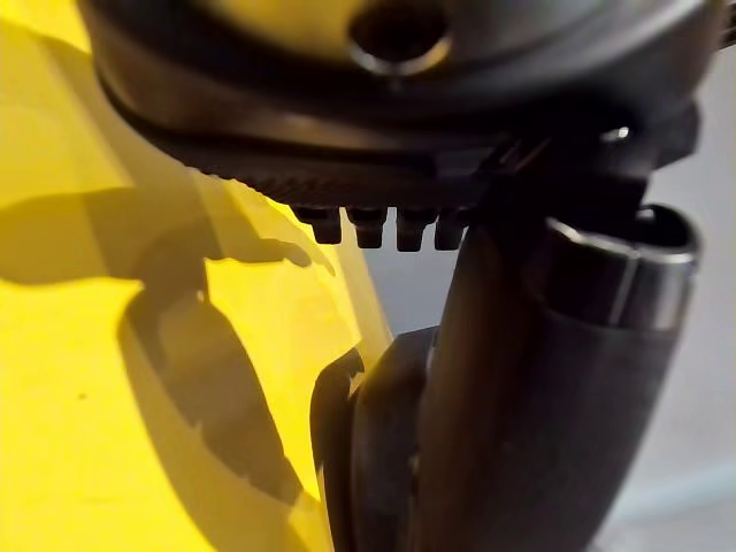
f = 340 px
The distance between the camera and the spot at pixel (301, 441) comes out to 12.1 cm.
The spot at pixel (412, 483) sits 8.2 cm from the camera.
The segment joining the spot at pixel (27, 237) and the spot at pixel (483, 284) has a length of 8.4 cm.
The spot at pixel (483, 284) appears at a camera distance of 5.6 cm.
